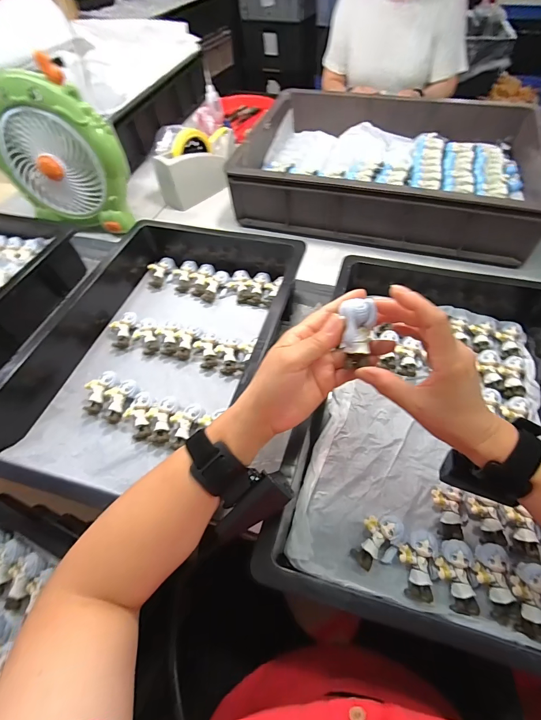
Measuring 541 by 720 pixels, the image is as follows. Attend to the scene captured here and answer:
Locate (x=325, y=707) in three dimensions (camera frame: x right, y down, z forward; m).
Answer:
(0.040, 0.249, 0.231)

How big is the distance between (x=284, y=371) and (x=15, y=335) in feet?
1.595

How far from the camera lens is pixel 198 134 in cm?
70.2

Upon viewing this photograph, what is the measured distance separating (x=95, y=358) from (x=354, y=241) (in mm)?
489

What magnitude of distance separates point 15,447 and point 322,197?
1.932 ft

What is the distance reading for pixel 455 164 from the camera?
25.23 inches

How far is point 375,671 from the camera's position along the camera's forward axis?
0.358 meters

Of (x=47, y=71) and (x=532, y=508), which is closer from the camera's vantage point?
(x=532, y=508)

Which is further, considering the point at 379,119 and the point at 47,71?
the point at 379,119

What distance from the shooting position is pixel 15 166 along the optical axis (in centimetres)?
62.8

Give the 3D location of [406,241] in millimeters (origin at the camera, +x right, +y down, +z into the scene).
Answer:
(252, -215, 599)

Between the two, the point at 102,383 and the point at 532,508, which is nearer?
the point at 532,508

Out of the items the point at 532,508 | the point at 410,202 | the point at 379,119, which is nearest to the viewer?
the point at 532,508

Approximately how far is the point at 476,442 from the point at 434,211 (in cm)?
44.1

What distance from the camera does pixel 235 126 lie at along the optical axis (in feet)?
3.031

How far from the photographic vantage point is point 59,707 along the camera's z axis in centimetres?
19.5

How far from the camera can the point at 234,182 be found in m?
0.624

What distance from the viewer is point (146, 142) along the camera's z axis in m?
0.842

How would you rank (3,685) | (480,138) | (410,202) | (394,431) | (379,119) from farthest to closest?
(379,119) → (480,138) → (410,202) → (394,431) → (3,685)

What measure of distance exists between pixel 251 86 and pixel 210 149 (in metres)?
1.508

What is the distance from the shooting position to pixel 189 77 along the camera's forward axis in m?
0.939

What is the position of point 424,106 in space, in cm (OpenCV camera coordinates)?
(34.0, -55.3, 71.8)

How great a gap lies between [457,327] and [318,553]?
362 mm
